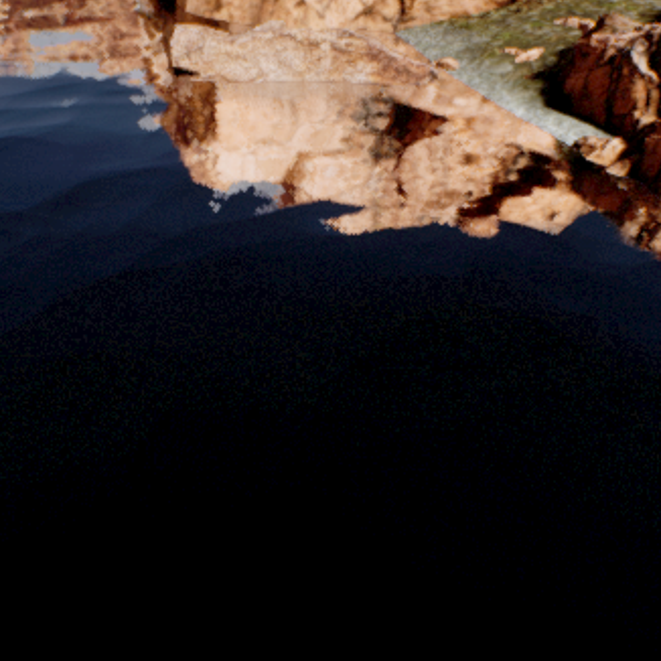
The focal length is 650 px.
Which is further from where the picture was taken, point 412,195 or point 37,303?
point 412,195

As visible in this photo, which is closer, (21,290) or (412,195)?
(21,290)

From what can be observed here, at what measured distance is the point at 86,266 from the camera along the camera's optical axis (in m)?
14.9

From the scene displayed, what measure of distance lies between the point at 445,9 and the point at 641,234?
27059 millimetres

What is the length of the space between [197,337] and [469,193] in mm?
11012

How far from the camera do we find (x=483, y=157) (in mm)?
23236

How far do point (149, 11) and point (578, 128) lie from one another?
2894 cm

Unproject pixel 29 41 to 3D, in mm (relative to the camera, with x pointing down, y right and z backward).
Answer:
(-14956, -15545, -31076)

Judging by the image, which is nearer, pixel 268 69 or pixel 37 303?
pixel 37 303

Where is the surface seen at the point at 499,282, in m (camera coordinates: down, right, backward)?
(-1.27, 4.09, -16.07)

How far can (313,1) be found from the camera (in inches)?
1562

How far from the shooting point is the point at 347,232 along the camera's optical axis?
17485 millimetres

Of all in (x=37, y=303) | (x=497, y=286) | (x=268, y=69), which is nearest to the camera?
(x=37, y=303)

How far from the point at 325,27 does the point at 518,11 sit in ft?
38.7

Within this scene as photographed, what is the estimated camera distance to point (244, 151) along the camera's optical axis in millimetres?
21536

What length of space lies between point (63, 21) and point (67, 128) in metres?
18.7

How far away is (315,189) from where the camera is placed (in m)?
19.6

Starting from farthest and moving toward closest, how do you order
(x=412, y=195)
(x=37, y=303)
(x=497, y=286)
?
(x=412, y=195) → (x=497, y=286) → (x=37, y=303)

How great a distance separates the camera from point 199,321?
13.7 m

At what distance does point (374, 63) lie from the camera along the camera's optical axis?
29883mm

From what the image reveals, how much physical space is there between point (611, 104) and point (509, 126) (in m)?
3.83

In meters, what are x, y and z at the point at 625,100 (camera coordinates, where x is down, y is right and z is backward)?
(-8.94, 11.24, -24.60)

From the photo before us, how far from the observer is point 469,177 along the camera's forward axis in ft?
70.5
